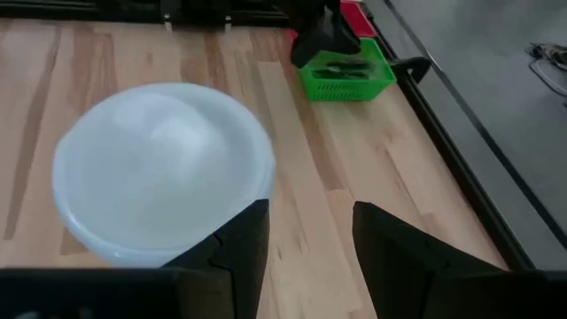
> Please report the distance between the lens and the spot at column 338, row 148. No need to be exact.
18 inches
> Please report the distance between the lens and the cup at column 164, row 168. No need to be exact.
6 inches
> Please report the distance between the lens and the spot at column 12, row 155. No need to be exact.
13 inches
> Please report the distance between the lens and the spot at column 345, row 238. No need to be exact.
14 inches
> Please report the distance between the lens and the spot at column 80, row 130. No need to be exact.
6 inches
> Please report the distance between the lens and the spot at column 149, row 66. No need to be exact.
18 inches
